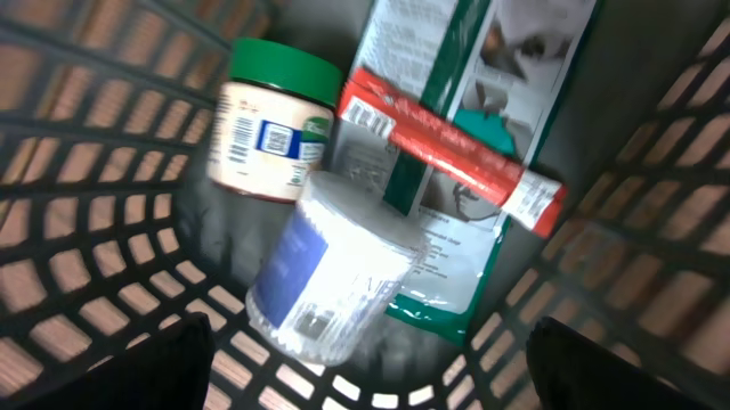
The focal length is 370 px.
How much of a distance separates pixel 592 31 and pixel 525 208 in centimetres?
11.5

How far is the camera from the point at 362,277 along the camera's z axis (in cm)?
18.4

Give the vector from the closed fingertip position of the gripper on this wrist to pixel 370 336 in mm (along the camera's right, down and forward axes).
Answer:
(3, 63, 180)

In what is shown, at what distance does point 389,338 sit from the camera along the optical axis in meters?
0.273

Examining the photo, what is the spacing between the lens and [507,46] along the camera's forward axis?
0.227 m

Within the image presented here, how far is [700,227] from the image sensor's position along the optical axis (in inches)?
5.61

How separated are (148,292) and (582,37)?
30.7cm

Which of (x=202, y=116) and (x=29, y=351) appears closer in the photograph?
(x=29, y=351)

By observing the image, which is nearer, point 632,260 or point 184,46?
point 632,260

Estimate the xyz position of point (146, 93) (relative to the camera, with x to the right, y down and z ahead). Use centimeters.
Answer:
(-12.0, -6.1, 20.0)

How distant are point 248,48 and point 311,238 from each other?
111 millimetres

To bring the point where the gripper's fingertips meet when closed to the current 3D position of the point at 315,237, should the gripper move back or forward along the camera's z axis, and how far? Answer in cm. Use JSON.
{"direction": "forward", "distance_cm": 8.9}

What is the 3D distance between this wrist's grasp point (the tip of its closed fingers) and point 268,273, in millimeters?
118

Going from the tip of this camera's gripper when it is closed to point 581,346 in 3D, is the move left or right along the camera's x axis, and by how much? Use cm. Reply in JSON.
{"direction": "right", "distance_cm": 4.5}

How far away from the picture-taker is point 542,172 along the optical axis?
235mm

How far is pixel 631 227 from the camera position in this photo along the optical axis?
17.6 centimetres

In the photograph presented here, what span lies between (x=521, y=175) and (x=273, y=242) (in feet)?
0.589

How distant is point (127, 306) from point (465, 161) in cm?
21.6

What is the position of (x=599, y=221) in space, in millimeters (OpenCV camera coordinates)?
(126, 8, 200)

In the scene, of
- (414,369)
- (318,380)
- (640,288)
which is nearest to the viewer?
(640,288)

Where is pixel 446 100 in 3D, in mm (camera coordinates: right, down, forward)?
(50, -67, 235)

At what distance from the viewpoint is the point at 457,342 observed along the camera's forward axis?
0.253 meters

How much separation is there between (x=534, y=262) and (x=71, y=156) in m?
0.265

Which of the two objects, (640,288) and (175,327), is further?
(640,288)

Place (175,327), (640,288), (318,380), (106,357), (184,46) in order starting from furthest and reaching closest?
(318,380) → (184,46) → (106,357) → (640,288) → (175,327)

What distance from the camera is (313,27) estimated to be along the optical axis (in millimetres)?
252

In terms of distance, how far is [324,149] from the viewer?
0.233 m
